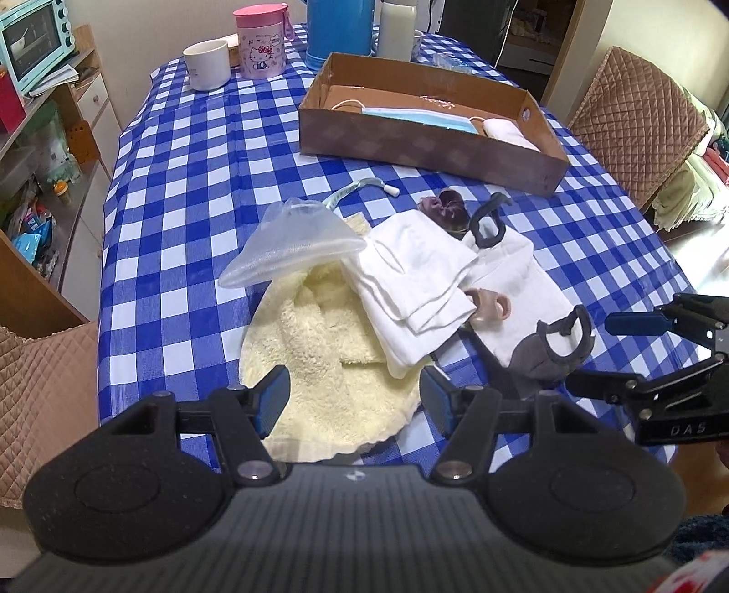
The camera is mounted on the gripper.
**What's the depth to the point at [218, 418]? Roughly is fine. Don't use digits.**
eight centimetres

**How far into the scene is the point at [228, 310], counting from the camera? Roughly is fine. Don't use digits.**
twenty-eight centimetres

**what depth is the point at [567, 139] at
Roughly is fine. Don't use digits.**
fifty centimetres

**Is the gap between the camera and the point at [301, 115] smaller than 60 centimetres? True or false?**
true

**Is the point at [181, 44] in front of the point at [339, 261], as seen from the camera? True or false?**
false

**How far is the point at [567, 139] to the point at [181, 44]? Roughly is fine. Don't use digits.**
one hundred twenty-nine centimetres

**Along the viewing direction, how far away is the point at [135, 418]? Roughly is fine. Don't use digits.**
seven centimetres

